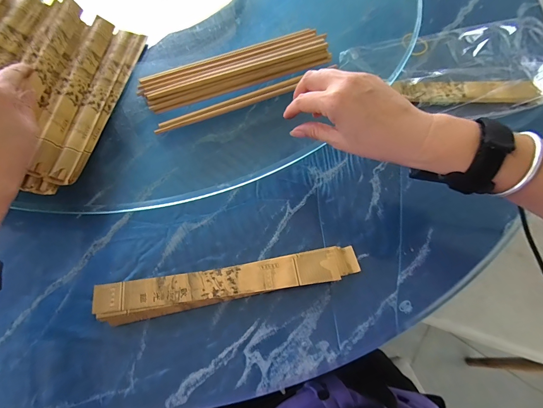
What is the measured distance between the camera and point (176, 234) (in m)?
0.361

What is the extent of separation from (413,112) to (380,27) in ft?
1.008

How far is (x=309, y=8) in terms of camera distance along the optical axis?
1.677 ft

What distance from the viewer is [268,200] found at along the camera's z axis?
39.0 cm

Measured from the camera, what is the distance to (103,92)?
0.387 metres

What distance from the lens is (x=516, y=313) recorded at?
635 mm

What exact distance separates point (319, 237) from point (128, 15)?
3.311ft

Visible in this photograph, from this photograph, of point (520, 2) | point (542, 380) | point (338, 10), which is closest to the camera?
point (338, 10)

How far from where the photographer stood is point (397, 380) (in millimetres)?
525

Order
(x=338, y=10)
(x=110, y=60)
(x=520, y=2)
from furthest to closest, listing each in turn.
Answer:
(x=520, y=2), (x=338, y=10), (x=110, y=60)

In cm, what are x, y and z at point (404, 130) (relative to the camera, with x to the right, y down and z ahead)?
(11.5, -6.5, 28.0)

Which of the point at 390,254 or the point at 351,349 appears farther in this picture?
the point at 390,254

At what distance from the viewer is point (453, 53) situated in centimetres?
49.8

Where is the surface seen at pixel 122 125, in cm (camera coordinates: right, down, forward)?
(-20.1, -10.5, 38.9)

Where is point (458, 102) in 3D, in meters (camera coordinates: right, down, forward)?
(0.263, -0.144, 0.461)

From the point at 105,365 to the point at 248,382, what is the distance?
0.148 metres

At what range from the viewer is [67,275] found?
332 millimetres

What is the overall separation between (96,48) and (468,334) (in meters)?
0.831

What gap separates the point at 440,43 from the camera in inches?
20.24

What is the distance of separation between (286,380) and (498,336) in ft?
1.797

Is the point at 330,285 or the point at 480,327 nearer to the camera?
the point at 330,285

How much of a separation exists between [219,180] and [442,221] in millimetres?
311

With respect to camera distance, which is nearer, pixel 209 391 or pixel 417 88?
pixel 209 391
